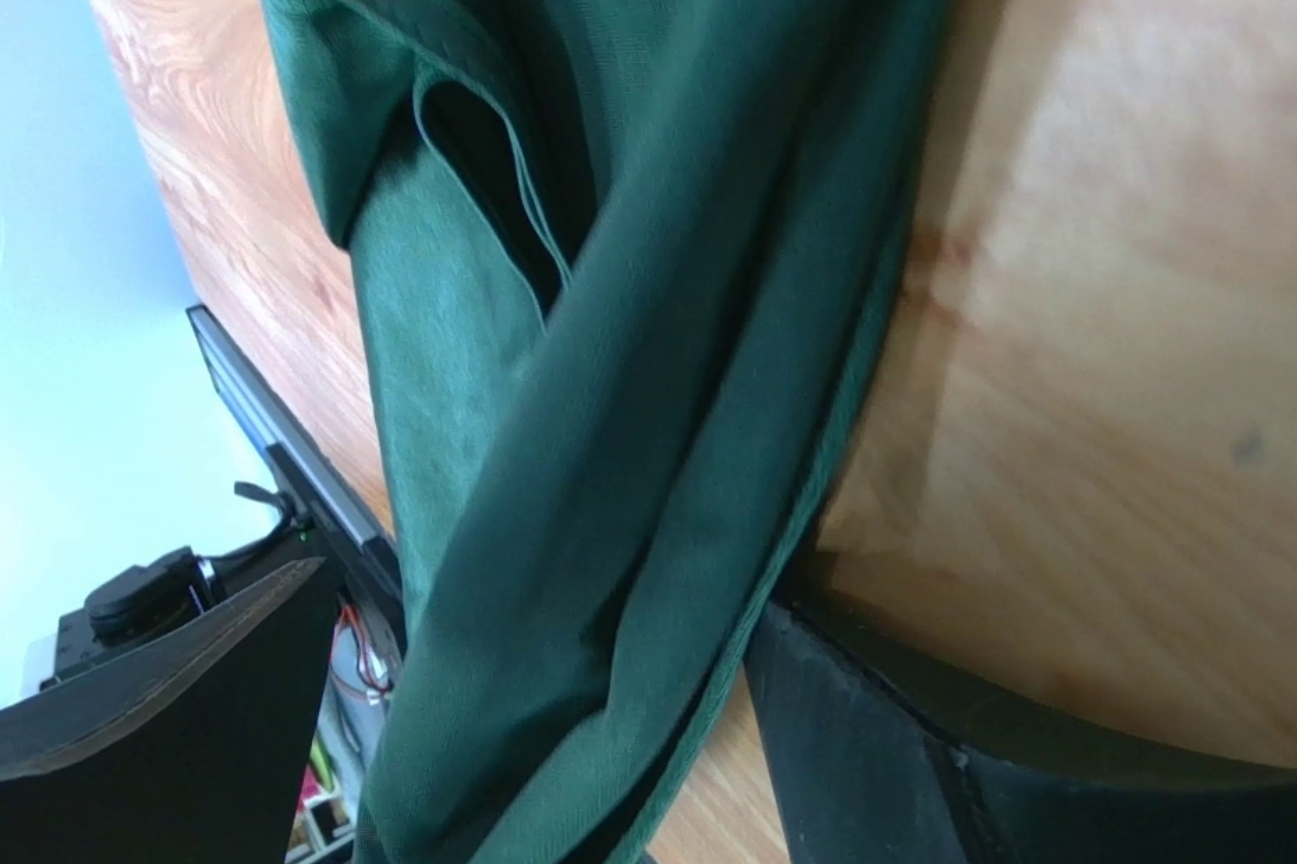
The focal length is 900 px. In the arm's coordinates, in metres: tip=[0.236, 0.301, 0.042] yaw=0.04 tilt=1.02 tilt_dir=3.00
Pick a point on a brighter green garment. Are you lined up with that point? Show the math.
Brighter green garment: pixel (665, 389)
Where the gripper would land if lowered vertically: (542, 582)
Offset right in the image ≈ 0.013 m
Offset up in the image ≈ 0.043 m
Image right, in the arm's axes = (cos(yaw), sin(yaw)) = (cos(0.04), sin(0.04)) = (0.999, 0.040)
Image up, in the arm's axes = (-sin(yaw), cos(yaw)) = (-0.040, 0.999)
Move = offset right × image right + offset up × image up = 0.013 × (0.999, 0.040) + 0.043 × (-0.040, 0.999) = (0.011, 0.043) m
Target = tip + move = (0.236, 0.301) + (0.011, 0.043) = (0.247, 0.344) m
Length of the move = √(0.011² + 0.043²) = 0.044 m
Lined up (within 0.02 m)? 0.044 ≥ 0.02, so no
